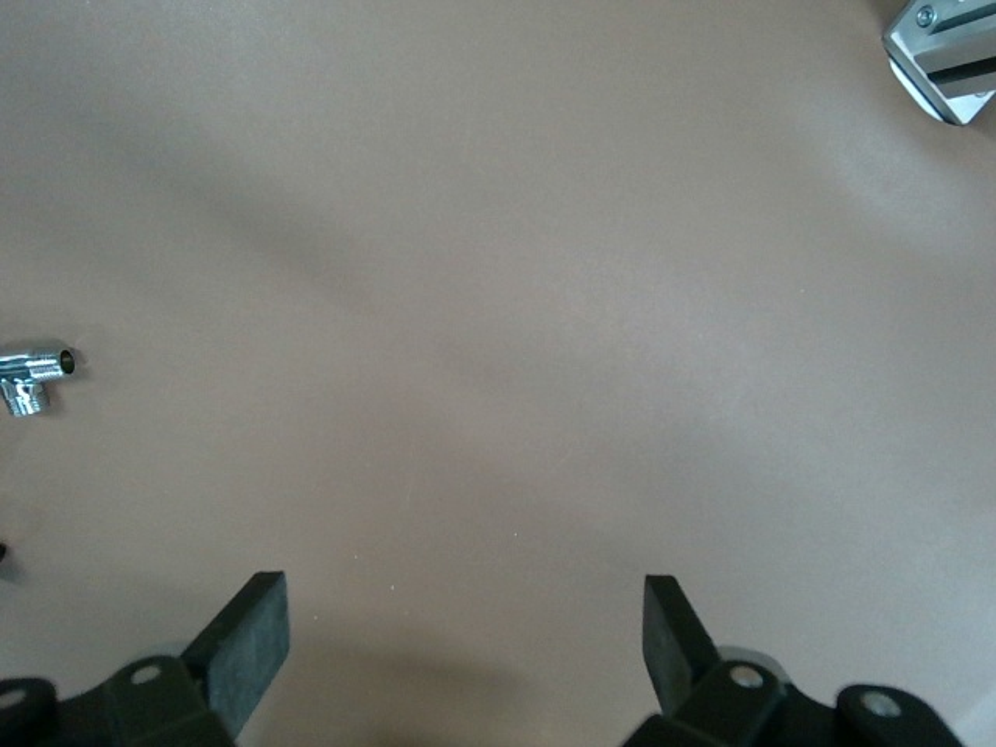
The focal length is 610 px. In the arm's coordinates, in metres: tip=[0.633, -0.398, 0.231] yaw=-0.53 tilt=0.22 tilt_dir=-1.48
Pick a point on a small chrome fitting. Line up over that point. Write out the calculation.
Small chrome fitting: at (31, 377)
Going straight down, the gripper lands at: (437, 380)
Error right in the picture ≈ -0.232 m
Error up in the picture ≈ 0.020 m
Picture right, in the arm's axes = (cos(yaw), sin(yaw)) = (cos(-0.53), sin(-0.53)) = (0.863, -0.506)
Picture up, in the arm's axes = (-sin(yaw), cos(yaw)) = (0.506, 0.863)
Move = error right × picture right + error up × picture up = -0.232 × (0.863, -0.506) + 0.020 × (0.506, 0.863) = (-0.190, 0.135) m
New position = tip + move = (0.633, -0.398) + (-0.190, 0.135) = (0.443, -0.263) m
Distance to move = √((-0.190)² + 0.135²) = 0.233 m
Lined up before the move (within 0.02 m)? 0.233 ≥ 0.02, so no
